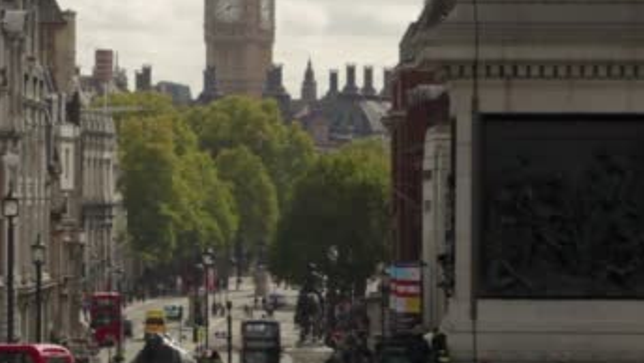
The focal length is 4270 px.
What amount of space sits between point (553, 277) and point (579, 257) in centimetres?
53

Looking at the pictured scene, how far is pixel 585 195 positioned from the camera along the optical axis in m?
66.5

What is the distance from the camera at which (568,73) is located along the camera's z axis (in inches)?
2614

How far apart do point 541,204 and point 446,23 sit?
3.20 metres

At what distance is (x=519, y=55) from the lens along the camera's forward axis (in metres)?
66.2

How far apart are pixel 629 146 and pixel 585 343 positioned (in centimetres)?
314

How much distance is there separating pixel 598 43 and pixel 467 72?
2077mm

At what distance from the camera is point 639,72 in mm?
66353

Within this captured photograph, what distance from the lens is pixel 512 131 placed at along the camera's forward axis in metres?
66.4

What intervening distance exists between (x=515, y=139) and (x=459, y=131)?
884 mm

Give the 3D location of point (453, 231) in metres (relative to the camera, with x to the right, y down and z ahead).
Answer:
(2.08, 0.78, 67.26)

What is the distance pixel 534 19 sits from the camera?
66.4 m

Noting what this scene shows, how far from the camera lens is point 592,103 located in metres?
66.3

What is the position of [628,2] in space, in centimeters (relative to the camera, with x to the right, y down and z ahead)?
(479, -280, 6690)

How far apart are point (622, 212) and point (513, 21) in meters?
3.42

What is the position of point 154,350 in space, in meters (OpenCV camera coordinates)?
(-2.46, 2.48, 62.53)

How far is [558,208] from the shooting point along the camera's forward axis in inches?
2620

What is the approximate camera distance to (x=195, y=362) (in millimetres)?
66074
